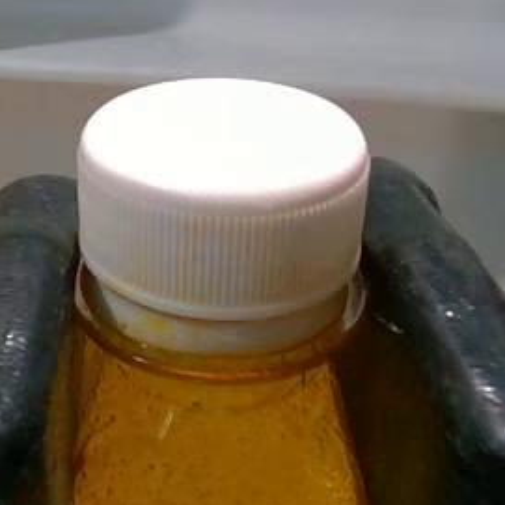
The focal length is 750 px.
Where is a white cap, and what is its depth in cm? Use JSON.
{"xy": [224, 185], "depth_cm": 6.2}
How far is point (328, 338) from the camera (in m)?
0.069
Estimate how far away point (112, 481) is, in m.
0.073
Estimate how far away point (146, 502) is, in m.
0.074
